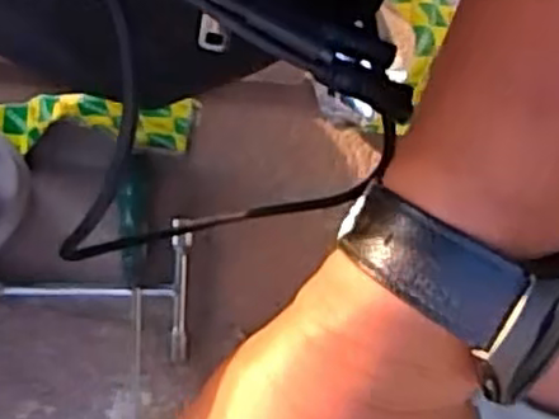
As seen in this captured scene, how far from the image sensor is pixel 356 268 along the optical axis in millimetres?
246

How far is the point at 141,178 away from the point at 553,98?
40.9 centimetres

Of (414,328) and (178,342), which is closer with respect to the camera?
(414,328)

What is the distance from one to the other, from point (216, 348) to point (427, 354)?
1.135 ft

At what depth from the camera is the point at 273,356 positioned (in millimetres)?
254

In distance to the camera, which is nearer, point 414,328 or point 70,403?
point 414,328

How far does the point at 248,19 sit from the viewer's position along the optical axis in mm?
268

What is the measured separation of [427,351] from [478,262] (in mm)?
31

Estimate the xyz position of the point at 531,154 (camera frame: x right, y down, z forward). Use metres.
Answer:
(0.063, -0.014, 0.222)

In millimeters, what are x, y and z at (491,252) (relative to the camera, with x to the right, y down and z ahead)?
(55, 11, 230)

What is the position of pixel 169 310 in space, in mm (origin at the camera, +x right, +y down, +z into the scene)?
(-73, 66, 570)

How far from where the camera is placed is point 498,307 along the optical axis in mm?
229

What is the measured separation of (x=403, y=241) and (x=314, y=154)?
40.0cm

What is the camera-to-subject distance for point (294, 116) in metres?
0.639

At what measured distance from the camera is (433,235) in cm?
23.3

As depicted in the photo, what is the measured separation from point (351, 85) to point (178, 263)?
0.326 m

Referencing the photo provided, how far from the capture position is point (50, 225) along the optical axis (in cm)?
59.0

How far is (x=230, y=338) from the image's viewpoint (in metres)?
0.584

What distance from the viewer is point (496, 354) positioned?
9.06 inches

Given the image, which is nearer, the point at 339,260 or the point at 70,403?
the point at 339,260

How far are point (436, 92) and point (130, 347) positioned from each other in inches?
14.28
